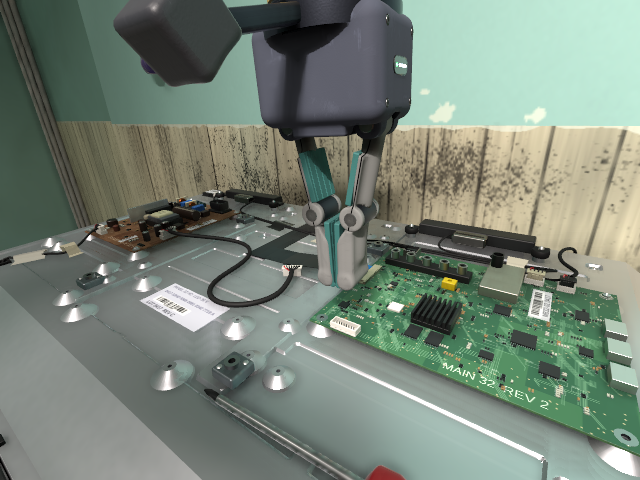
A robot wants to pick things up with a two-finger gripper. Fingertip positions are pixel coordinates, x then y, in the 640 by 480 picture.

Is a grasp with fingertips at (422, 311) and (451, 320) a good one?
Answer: No

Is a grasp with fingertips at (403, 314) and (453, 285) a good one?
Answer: No

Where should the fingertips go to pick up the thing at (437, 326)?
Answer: [[403, 305], [473, 327]]

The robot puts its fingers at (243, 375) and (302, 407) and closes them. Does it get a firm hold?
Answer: No

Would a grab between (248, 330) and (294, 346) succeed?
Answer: No

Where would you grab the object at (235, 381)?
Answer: [[221, 353], [264, 382]]

